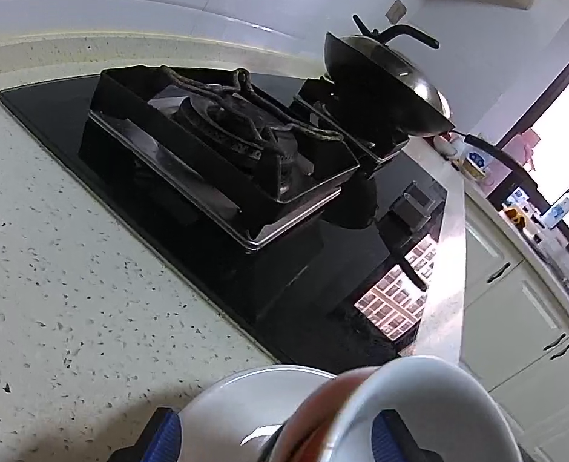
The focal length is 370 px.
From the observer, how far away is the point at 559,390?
1.32m

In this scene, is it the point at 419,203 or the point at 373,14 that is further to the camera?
the point at 373,14

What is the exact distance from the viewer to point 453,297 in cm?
43.6

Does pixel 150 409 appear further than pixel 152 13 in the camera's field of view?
No

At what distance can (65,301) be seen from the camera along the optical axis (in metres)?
0.17

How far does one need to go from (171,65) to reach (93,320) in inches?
18.61

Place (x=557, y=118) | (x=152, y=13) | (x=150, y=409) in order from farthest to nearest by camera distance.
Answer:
(x=557, y=118) > (x=152, y=13) > (x=150, y=409)

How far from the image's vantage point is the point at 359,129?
67.2 cm

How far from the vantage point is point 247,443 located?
5.62 inches

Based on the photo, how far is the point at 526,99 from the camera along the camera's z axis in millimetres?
1498

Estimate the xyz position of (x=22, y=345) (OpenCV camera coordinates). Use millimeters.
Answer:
(-128, 48, 143)

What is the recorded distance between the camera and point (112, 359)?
0.17 m

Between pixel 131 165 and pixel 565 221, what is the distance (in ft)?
7.01

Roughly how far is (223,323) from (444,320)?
0.882 feet

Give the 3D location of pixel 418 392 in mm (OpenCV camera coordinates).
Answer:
(46, 52, 111)

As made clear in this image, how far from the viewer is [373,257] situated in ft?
1.24

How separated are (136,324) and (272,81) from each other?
24.24 inches

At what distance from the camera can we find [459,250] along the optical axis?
59.0 cm

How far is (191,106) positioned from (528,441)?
2.16m

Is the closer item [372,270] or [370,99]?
[372,270]

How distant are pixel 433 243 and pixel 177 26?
0.52 metres

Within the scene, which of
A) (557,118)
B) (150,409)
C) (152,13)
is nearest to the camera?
(150,409)

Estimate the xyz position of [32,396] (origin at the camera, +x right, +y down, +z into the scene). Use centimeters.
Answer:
(-11.5, 6.8, 12.8)
